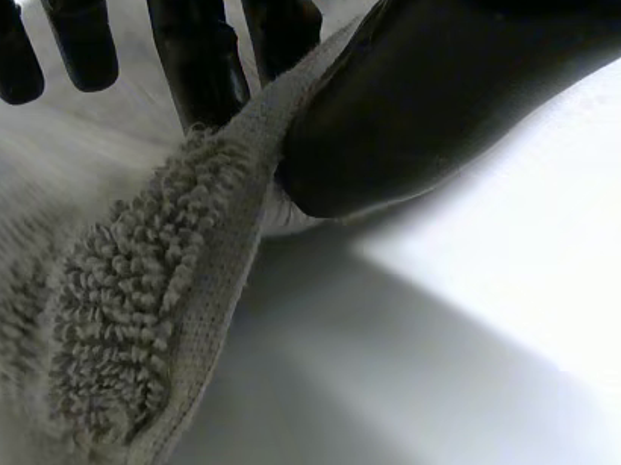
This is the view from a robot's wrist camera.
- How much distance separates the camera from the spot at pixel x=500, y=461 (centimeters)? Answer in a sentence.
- The picture puts the spot at pixel x=500, y=461 at a depth of 21.5 cm.
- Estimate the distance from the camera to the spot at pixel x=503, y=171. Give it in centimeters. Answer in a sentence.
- The camera is separated from the spot at pixel x=503, y=171 by 31.2 cm.
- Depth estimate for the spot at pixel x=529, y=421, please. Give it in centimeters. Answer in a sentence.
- The estimated depth of the spot at pixel x=529, y=421 from the camera is 22.4 cm.
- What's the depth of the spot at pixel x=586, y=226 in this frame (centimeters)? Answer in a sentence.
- As far as I can tell, the spot at pixel x=586, y=226 is 28.5 cm from the camera.
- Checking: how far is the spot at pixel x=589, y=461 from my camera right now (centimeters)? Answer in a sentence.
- Along the camera's viewing axis, the spot at pixel x=589, y=461 is 21.3 cm out.
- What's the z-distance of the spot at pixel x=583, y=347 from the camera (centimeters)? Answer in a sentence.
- The spot at pixel x=583, y=347 has a depth from the camera of 24.3 cm.
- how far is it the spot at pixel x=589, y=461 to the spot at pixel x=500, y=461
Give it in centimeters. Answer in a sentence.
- Measured point to point, the spot at pixel x=589, y=461 and the spot at pixel x=500, y=461 are 3.1 cm apart.
